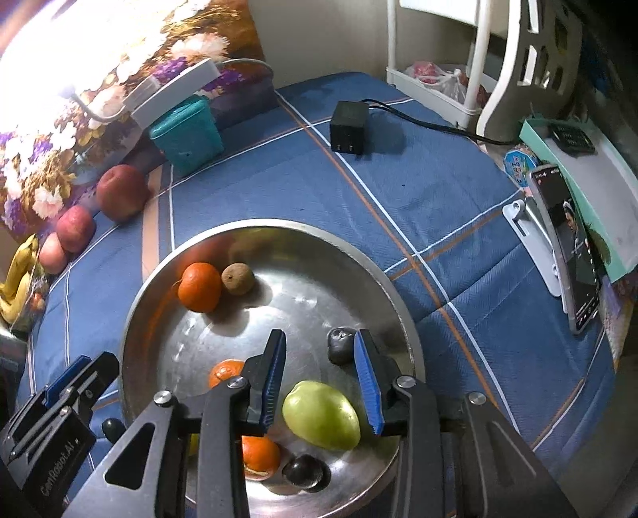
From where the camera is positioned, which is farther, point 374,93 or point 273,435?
point 374,93

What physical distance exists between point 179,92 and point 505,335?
41.0cm

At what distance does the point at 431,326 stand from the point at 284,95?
1.350 feet

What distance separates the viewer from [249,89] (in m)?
0.276

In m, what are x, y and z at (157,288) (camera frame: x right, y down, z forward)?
(-0.138, 0.013, 0.177)

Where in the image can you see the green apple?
(321, 414)

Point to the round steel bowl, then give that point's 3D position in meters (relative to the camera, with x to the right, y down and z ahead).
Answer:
(278,231), at (-0.029, -0.032, 0.180)

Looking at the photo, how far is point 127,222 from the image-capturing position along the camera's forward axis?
253mm

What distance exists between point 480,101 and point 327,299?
40.1cm

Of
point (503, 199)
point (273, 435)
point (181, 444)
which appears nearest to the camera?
point (181, 444)

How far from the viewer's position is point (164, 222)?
0.784 feet

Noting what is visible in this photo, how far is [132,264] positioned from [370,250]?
25.6 centimetres

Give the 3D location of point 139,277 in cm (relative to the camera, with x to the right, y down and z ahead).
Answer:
(-19.1, 0.4, 21.3)

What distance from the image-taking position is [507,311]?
161 millimetres

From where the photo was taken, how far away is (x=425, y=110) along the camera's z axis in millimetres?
284

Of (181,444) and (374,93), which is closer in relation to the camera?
(181,444)

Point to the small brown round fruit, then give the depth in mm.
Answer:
[237,279], 177 mm

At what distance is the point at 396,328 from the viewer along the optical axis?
14.5 cm

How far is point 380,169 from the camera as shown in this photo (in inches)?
9.26

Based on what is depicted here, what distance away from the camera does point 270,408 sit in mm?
72
